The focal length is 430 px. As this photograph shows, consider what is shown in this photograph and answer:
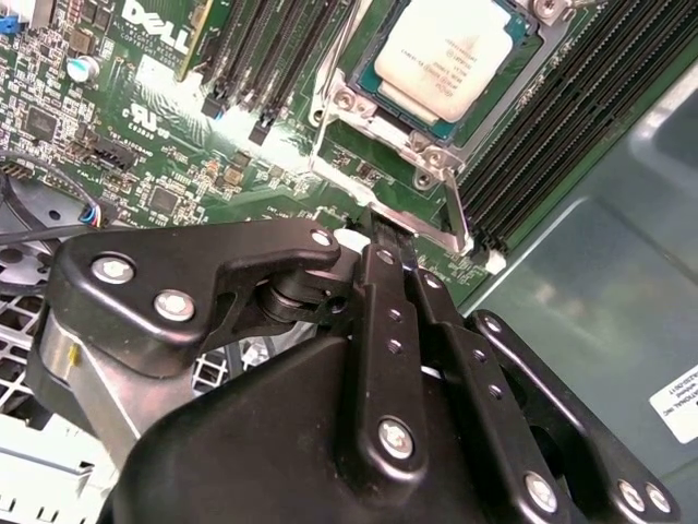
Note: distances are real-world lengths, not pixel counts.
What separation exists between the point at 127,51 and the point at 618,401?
8.80 inches

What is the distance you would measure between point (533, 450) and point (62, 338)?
81 mm

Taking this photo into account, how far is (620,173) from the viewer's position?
18.6 centimetres

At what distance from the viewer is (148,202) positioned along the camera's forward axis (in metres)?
0.208

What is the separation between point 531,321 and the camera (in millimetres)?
194

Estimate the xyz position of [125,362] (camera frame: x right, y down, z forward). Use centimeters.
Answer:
(-3.5, 1.6, 6.9)

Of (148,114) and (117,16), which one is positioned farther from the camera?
(148,114)

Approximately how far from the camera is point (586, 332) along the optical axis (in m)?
0.166

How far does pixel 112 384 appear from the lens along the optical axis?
0.216 ft

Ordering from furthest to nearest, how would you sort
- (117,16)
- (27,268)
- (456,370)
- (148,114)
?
1. (27,268)
2. (148,114)
3. (117,16)
4. (456,370)

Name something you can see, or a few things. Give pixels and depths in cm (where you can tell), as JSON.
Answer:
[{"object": "latch lever", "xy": [457, 213]}, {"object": "socket", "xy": [347, 100], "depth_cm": 17.8}]

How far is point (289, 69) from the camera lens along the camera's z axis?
0.174m

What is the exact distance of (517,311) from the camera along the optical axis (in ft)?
0.672

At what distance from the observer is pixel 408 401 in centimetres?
7.1

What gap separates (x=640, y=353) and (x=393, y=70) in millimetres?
135

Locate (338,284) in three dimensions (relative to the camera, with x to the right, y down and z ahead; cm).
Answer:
(-0.2, 0.6, 11.3)

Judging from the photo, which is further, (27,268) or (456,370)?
(27,268)
